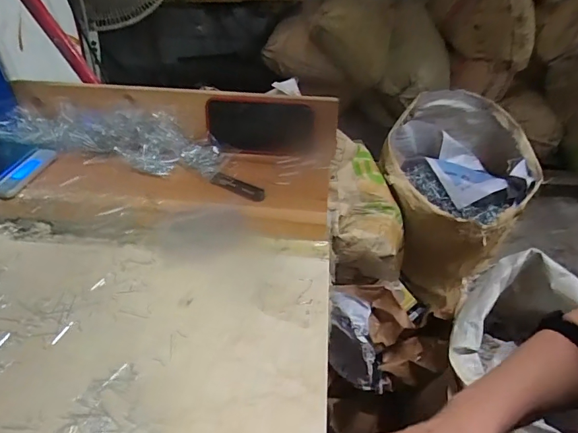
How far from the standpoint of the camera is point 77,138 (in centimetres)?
61.8

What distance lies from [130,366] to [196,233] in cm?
17.3

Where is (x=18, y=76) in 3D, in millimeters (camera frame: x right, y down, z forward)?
(-415, -216, 651)

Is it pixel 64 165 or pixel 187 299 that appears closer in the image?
pixel 187 299

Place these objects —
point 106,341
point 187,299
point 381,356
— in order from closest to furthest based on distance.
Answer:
1. point 106,341
2. point 187,299
3. point 381,356

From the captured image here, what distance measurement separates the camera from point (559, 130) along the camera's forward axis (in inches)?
68.30

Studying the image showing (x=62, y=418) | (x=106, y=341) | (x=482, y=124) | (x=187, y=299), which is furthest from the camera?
(x=482, y=124)

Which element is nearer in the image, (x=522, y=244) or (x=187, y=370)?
(x=187, y=370)

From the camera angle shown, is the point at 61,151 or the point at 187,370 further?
the point at 61,151

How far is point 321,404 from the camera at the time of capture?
0.346 metres

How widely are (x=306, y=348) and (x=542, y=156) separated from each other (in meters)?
1.755

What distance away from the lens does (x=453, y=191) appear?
32.56 inches

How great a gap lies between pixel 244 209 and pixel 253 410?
257 millimetres

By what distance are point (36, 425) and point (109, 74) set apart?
2226mm

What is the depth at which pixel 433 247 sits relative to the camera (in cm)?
83.8

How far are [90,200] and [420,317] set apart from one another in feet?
1.945

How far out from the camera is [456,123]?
36.77 inches

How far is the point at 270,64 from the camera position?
182.1 centimetres

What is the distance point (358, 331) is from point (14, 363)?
0.439 metres

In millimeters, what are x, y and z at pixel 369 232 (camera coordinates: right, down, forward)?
(146, 30, 759)

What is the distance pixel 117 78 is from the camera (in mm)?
2271

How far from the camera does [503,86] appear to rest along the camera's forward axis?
1653mm

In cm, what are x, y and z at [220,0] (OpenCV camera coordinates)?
(-29.4, -93.3, 180.7)
